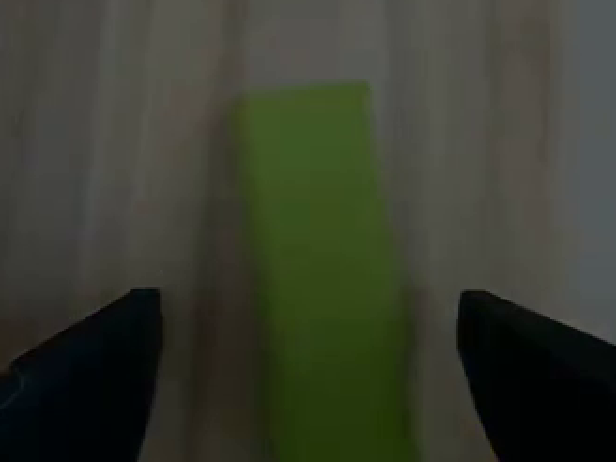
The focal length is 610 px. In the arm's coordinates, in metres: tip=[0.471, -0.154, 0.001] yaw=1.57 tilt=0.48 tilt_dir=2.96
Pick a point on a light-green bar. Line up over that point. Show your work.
Light-green bar: at (327, 292)
Spot straight below the gripper: (314, 313)
Offset right in the image ≈ 0.001 m
Offset up in the image ≈ 0.004 m
Image right, in the arm's axes = (cos(yaw), sin(yaw)) = (cos(1.57), sin(1.57)) = (0.001, 1.000)
Image up, in the arm's axes = (-sin(yaw), cos(yaw)) = (-1.000, 0.001)
Move = offset right * image right + offset up * image up = 0.001 * (0.001, 1.000) + 0.004 * (-1.000, 0.001) = (-0.004, 0.001) m
Target = tip + move = (0.471, -0.154) + (-0.004, 0.001) = (0.467, -0.153) m
Distance to move = sqrt((-0.004)^2 + 0.001^2) = 0.004 m
Already lined up (within 0.02 m)? 0.004 < 0.02, so yes
